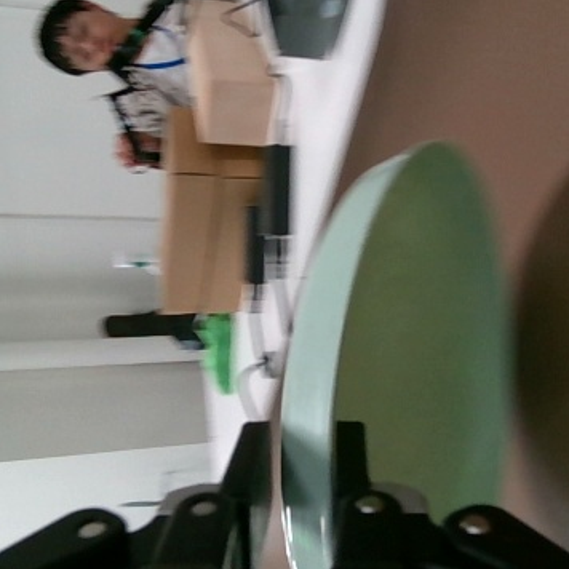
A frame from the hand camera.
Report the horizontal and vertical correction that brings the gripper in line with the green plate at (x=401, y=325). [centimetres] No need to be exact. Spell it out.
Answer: right three centimetres, up two centimetres
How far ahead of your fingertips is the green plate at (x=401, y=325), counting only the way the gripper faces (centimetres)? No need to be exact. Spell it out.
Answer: eight centimetres
